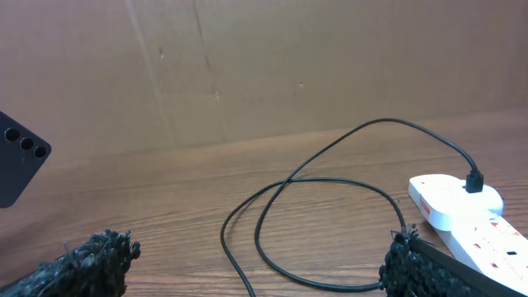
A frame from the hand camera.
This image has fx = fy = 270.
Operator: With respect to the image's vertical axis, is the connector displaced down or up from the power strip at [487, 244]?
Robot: up
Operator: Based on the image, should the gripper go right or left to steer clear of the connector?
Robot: left
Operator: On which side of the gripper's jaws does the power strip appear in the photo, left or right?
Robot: right
